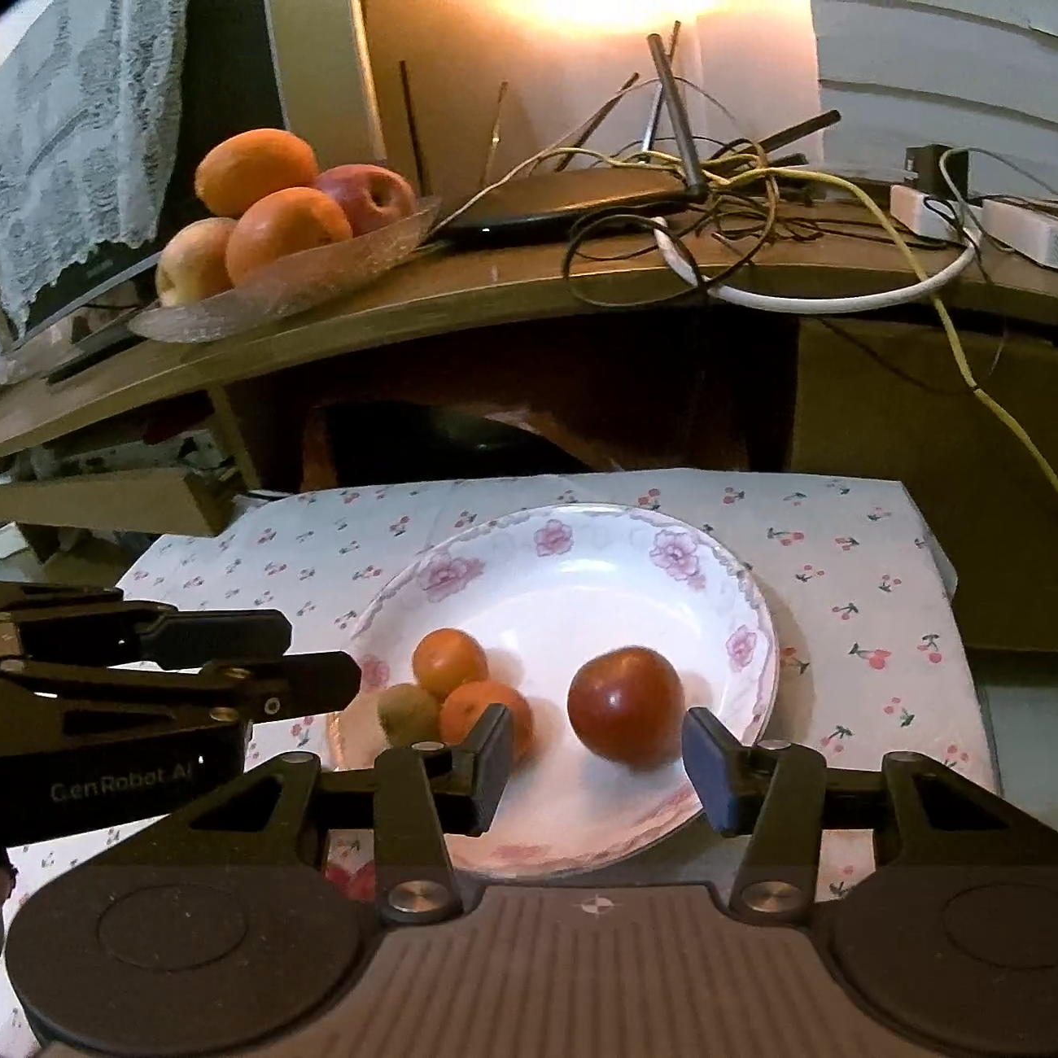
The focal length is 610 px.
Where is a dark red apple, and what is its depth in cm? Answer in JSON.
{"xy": [626, 706], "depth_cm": 19.5}
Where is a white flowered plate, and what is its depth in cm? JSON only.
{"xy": [571, 587], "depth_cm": 28.5}
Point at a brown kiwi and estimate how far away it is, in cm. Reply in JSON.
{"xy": [406, 714], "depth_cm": 21.4}
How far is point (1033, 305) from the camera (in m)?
0.241
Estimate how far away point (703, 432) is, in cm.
42.9
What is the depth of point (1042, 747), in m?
0.447
